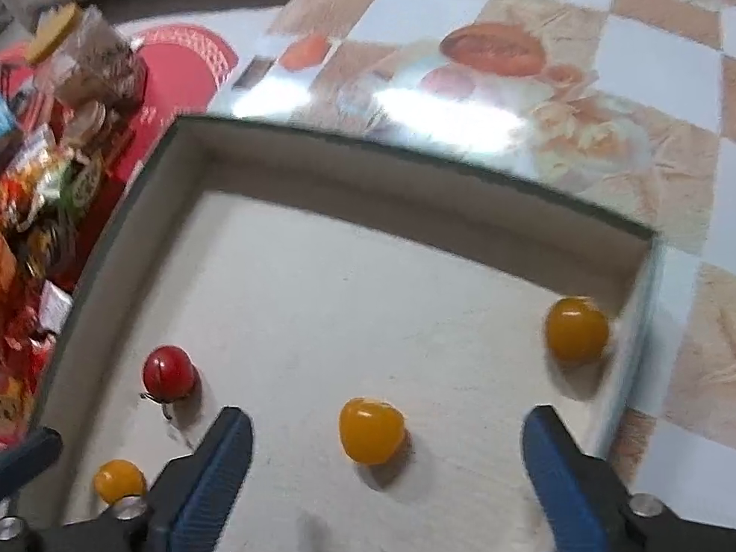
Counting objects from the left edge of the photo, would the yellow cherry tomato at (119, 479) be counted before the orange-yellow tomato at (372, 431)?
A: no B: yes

B: yes

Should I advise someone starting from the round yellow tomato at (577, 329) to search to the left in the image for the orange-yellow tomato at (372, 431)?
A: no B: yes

B: yes

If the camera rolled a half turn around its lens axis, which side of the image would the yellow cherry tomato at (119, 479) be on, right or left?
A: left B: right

B: right

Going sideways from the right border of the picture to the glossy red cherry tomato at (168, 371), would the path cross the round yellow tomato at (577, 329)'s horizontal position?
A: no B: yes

B: yes

